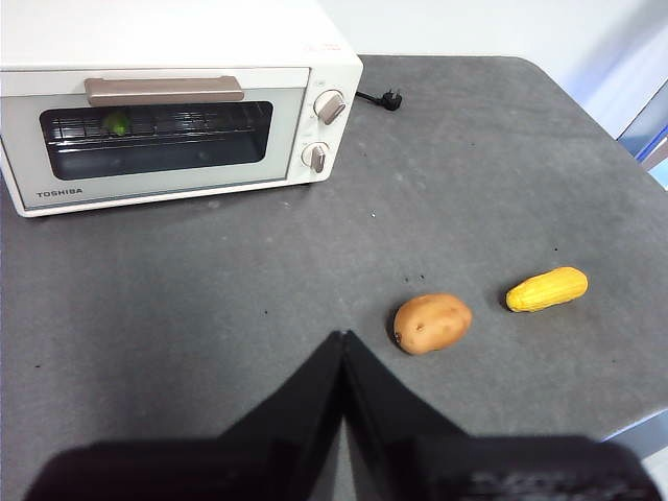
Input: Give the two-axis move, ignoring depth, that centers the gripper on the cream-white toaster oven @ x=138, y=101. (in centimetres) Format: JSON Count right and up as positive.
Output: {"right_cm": -17.8, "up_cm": 4.8}
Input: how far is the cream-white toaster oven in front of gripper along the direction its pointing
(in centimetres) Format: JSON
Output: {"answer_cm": 32.1}
